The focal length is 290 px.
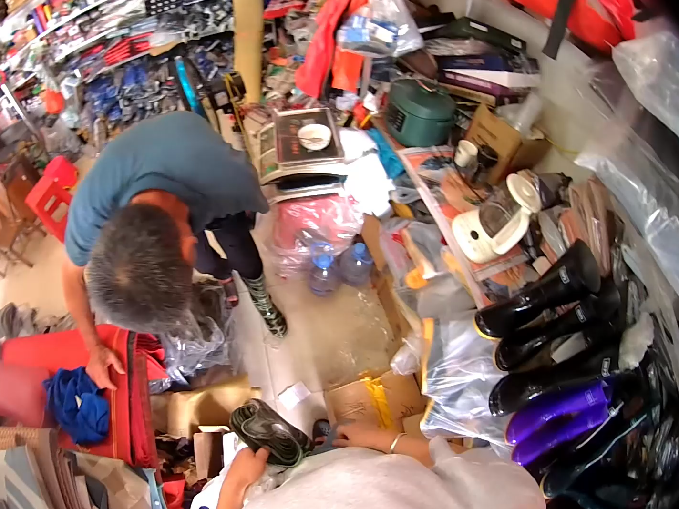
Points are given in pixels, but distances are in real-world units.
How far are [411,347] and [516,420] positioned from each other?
1.506ft

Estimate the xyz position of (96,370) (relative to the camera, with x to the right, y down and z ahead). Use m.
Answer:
(-0.571, 0.280, 0.481)

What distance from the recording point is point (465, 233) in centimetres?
83.6

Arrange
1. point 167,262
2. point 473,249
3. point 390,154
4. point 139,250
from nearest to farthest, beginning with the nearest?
point 139,250 < point 167,262 < point 473,249 < point 390,154

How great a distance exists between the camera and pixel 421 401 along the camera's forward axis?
0.963m

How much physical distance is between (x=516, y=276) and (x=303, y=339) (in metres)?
1.016

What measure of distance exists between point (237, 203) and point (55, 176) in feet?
7.178

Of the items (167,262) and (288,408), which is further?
(288,408)

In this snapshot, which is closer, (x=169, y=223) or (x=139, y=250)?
(x=139, y=250)

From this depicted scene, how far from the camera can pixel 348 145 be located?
1.100m

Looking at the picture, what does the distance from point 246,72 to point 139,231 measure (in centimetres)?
231.9

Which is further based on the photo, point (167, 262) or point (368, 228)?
point (368, 228)

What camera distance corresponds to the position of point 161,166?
43.8 cm

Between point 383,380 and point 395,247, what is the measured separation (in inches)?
19.82

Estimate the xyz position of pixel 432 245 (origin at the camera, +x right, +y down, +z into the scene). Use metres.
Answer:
(0.341, -0.034, 1.029)

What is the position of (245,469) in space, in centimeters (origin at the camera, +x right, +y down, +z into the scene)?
(-14.7, 37.6, 39.1)

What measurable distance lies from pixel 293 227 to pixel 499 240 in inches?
32.48

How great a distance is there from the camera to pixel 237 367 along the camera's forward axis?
1.228m

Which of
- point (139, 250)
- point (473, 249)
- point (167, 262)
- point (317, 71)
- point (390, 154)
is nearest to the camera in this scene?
point (139, 250)

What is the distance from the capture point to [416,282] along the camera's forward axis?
106.0 centimetres

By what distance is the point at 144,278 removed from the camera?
330 mm

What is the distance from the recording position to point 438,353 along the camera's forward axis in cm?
85.7

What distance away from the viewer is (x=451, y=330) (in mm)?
886
